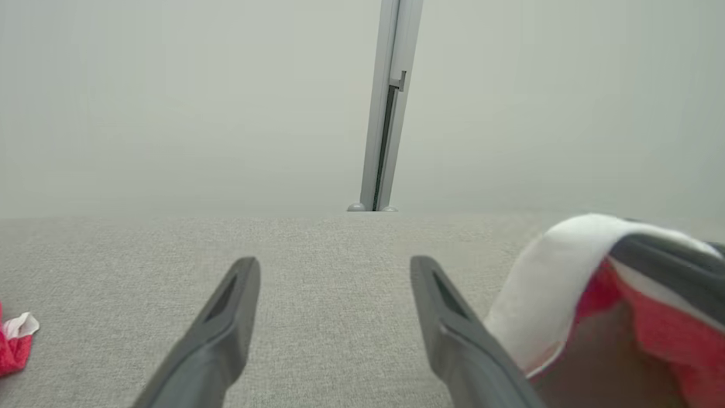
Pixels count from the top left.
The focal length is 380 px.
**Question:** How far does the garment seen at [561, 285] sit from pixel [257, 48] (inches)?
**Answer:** Roughly 25.3 inches

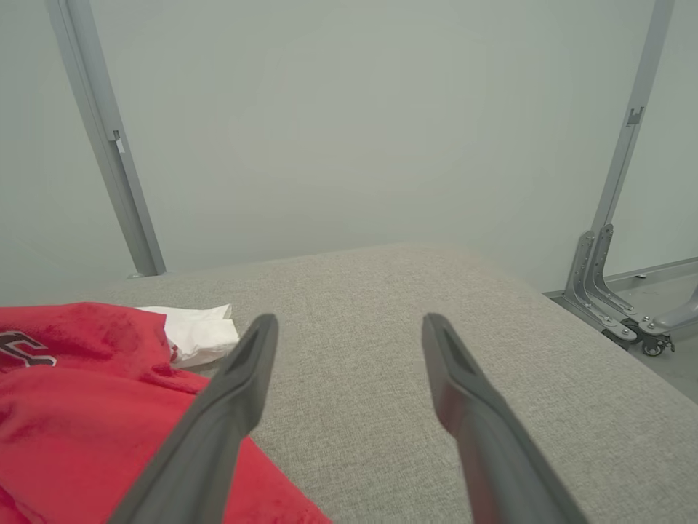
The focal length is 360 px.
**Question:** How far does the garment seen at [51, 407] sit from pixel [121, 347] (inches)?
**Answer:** Roughly 1.9 inches

